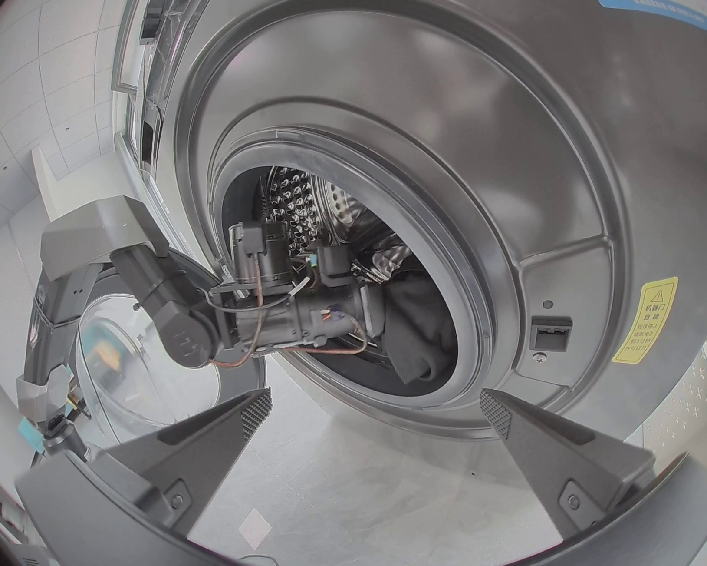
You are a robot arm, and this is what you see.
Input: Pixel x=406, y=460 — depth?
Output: 44.4 centimeters
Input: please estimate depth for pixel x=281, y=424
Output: 68.8 centimeters
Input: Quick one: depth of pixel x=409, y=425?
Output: 30.0 centimeters
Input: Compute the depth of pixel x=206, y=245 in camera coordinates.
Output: 31.2 centimeters
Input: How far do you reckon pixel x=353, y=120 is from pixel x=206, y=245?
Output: 31.7 centimeters
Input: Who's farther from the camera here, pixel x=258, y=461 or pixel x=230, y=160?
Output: pixel x=258, y=461
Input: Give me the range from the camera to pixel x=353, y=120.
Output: 9.0 centimeters
